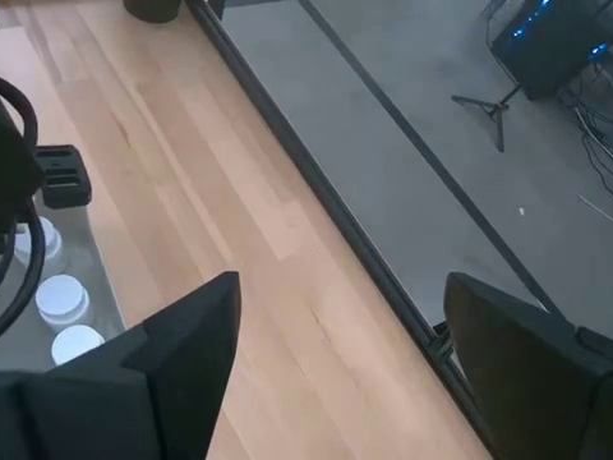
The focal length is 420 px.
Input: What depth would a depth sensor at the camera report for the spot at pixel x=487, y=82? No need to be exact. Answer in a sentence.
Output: I'd estimate 250 cm.
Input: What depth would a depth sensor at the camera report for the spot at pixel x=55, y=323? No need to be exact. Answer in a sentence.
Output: I'd estimate 36 cm.
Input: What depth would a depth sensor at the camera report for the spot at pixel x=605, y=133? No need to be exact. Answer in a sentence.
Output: I'd estimate 271 cm.
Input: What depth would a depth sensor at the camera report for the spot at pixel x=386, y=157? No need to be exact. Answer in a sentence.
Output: I'd estimate 192 cm.
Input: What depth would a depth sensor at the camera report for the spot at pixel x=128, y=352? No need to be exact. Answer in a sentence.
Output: I'd estimate 6 cm.
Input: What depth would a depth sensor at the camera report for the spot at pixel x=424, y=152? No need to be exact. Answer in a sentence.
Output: I'd estimate 203 cm.
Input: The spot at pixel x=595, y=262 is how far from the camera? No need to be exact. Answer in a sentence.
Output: It's roughly 210 cm from the lens.
